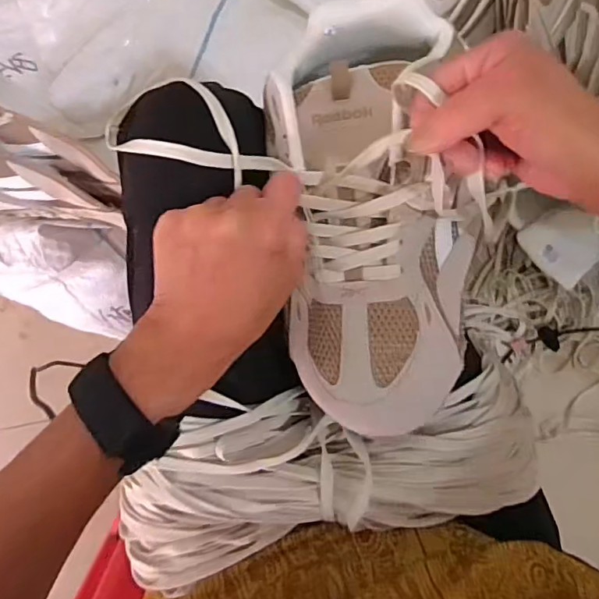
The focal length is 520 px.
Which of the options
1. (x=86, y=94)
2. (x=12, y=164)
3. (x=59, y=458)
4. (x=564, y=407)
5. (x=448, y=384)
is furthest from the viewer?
(x=564, y=407)

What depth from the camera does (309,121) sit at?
12.26 inches

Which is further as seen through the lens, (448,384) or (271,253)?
(448,384)

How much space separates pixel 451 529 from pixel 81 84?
58.6 cm

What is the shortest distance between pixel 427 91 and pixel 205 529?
305mm

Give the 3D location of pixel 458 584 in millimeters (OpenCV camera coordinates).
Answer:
(89, 158, 312)

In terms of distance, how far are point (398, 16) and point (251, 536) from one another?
1.155ft

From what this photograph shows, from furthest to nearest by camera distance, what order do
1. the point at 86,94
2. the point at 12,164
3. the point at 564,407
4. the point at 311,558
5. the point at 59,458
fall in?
the point at 564,407 → the point at 86,94 → the point at 12,164 → the point at 311,558 → the point at 59,458

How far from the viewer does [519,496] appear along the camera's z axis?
37.7cm

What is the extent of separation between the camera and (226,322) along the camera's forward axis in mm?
260

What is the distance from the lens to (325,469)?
35.5 cm

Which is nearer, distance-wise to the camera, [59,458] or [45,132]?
[59,458]

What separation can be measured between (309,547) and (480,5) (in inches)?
22.16

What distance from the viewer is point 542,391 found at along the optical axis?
2.407 ft

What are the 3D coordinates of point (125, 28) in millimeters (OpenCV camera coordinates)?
(-205, -319, 578)

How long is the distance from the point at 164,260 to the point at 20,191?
1.068ft

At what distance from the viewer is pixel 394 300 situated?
0.31 meters

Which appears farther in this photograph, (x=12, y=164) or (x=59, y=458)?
(x=12, y=164)

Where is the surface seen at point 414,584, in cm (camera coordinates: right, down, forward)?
(6.6, 16.2, 32.0)

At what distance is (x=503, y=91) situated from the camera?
0.22 m

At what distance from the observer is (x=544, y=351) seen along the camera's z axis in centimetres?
72.4

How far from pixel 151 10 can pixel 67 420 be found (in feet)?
1.71

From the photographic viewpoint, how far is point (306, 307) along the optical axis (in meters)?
0.33
